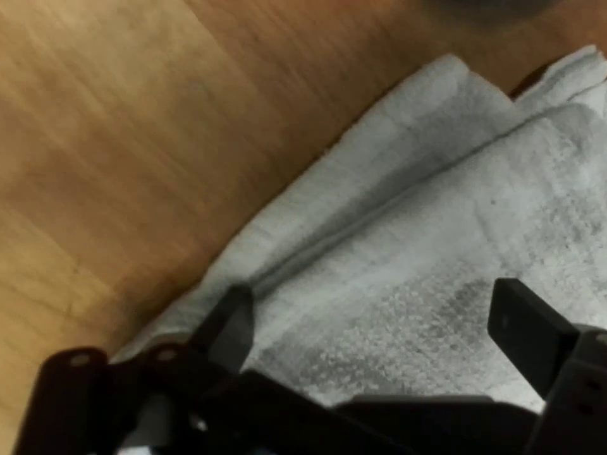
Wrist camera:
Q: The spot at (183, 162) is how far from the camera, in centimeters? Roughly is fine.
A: 14 centimeters
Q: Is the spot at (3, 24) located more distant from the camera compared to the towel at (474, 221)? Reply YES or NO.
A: NO
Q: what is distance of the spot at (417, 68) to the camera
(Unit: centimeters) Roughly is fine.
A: 15 centimeters
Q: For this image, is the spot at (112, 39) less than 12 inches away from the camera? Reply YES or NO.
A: YES
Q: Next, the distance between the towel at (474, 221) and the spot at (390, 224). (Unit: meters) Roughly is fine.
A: 0.03 meters
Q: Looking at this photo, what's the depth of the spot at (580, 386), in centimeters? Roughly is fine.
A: 9 centimeters
